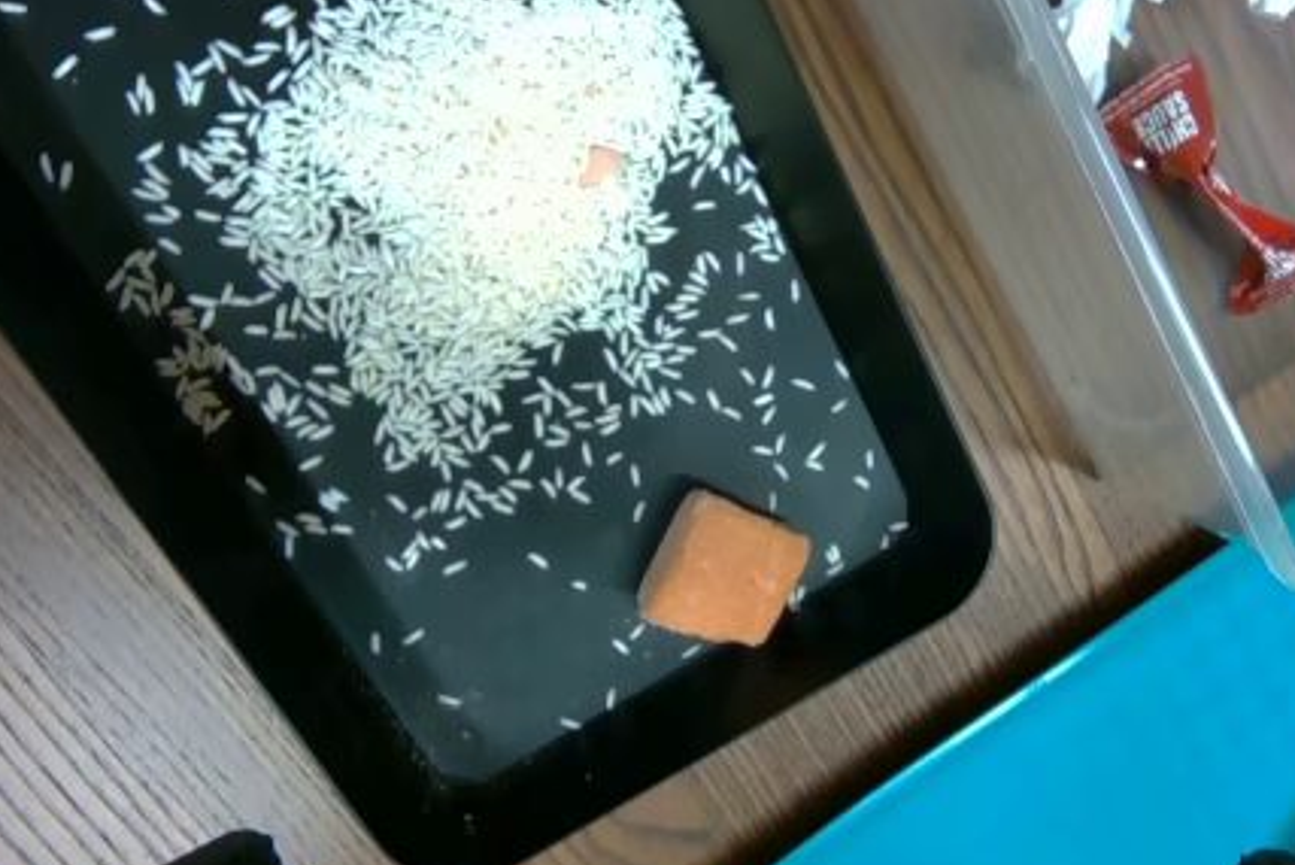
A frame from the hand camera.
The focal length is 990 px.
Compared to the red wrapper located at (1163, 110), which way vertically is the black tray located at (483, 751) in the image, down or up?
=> Down
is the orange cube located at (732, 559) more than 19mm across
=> Yes
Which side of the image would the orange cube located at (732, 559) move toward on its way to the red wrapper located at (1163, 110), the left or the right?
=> Right
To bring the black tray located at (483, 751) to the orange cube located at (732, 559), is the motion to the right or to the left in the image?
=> Right
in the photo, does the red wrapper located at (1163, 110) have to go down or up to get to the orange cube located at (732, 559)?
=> Down
